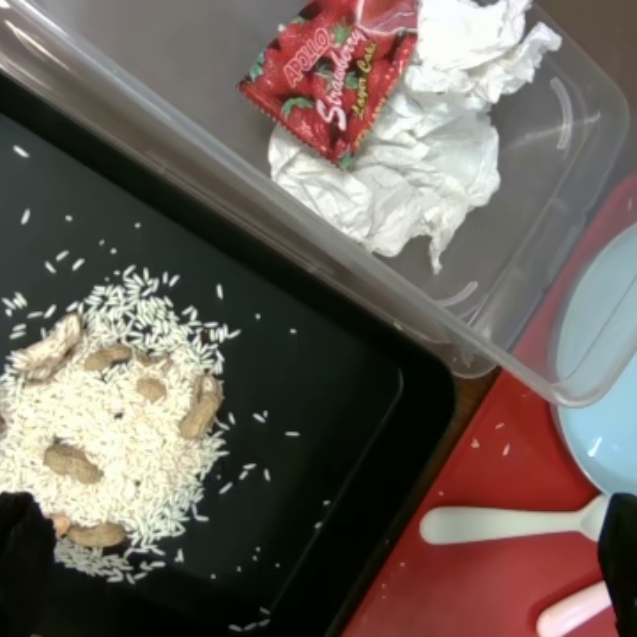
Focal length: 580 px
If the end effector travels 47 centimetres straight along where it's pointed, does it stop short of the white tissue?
nope
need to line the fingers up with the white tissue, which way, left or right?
right
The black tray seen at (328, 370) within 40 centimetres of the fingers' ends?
yep
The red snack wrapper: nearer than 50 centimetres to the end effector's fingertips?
yep
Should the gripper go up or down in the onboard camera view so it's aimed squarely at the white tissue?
up
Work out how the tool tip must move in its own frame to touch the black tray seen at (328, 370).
right: 0.1 centimetres; down: 8.2 centimetres; forward: 18.5 centimetres
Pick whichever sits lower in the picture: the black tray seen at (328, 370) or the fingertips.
the fingertips
